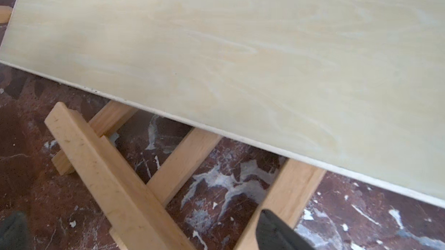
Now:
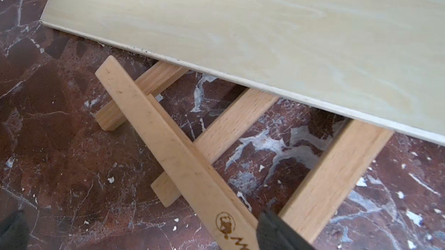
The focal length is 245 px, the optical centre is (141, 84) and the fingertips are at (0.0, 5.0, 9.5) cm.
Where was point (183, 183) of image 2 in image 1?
[128, 237]
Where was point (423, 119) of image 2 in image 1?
[347, 159]
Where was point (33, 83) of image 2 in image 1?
out of view
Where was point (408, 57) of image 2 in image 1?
[329, 98]
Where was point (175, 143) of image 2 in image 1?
[120, 195]
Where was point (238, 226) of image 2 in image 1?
out of view
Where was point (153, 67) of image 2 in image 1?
[107, 105]
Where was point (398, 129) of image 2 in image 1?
[327, 169]
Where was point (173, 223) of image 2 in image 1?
out of view
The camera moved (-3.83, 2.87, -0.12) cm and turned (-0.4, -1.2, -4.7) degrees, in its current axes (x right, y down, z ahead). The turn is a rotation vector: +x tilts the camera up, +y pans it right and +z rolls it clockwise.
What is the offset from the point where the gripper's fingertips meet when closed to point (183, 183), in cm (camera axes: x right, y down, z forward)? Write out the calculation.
In image 1: (128, 237)
Lens distortion: small
With the camera's turn undone = (128, 237) rotated by (0.4, 1.2, 4.7) degrees = (121, 233)
Disparity in x = 121 - 183 = -62 px
Pixels from centre = 121 - 141 = -20 px
Depth = (focal length * move right - pixels from centre * move ahead) / disparity = (245 * (-3.83) - (-20) * (-0.12)) / (-62) = (-938.35 - 2.4) / (-62) = -940.75 / (-62) = 15.2 cm
Right of the camera ~ 2.6 cm
Down from the camera ~ 5.8 cm
Offset = (right, down, depth) - fingertips = (2.6, 5.8, 15.2) - (0.0, 5.0, 9.5) = (2.6, 0.8, 5.7) cm
Would closing now pinch that exact spot? no
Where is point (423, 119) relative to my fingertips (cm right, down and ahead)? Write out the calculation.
In image 1: (347, 159)
Lens distortion: small
With the camera's turn undone = (347, 159) rotated by (0.4, 1.2, 4.7) degrees = (348, 176)
Disparity in x = 348 - 423 = -75 px
Pixels from centre = 348 - 141 = 207 px
Depth = (focal length * move right - pixels from centre * move ahead) / disparity = (245 * (-3.83) - 207 * (-0.12)) / (-75) = (-938.35 - (-24.84)) / (-75) = -913.51 / (-75) = 12.2 cm
Right of the camera = (x - centre x) * depth / focal length = (423 - 141) * 12.2 / 245 = 14.0 cm
Down from the camera = (y - centre y) * depth / focal length = (119 - 84) * 12.2 / 245 = 1.7 cm
Offset = (right, down, depth) - fingertips = (14.0, 1.7, 12.2) - (0.0, 5.0, 9.5) = (14.0, -3.3, 2.7) cm
Would closing now pinch that exact spot? no
